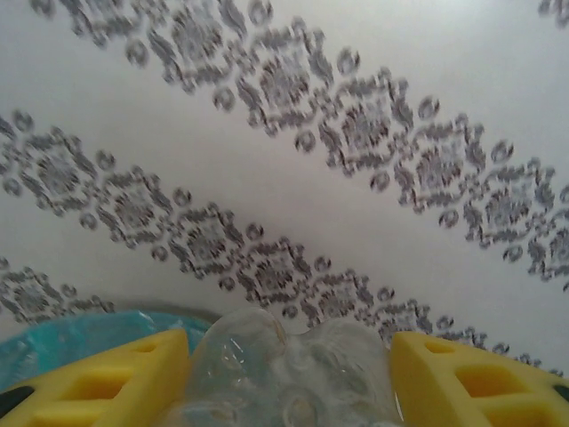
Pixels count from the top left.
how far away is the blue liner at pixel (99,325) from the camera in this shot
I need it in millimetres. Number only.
231
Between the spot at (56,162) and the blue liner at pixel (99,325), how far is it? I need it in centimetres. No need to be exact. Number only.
12
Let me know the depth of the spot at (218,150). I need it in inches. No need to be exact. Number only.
10
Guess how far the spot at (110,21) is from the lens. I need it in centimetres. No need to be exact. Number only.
21
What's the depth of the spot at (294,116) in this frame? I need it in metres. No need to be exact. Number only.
0.23
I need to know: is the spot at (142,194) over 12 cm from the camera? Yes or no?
yes
